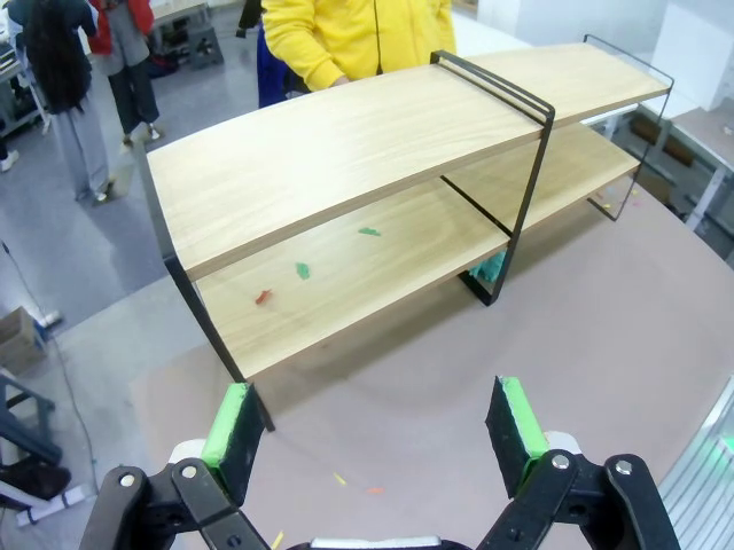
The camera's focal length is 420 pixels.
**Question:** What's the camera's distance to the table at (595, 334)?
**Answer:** 25.0 in.

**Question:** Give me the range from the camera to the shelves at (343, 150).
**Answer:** 15.0 in.

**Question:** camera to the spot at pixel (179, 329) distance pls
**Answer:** 65.0 in.

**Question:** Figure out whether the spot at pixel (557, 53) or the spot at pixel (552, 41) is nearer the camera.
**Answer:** The spot at pixel (557, 53).

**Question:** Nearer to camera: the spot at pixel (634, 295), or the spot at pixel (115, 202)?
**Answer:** The spot at pixel (634, 295).

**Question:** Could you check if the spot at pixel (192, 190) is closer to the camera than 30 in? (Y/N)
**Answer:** Y.

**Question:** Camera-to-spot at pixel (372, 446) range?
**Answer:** 21.3 in.

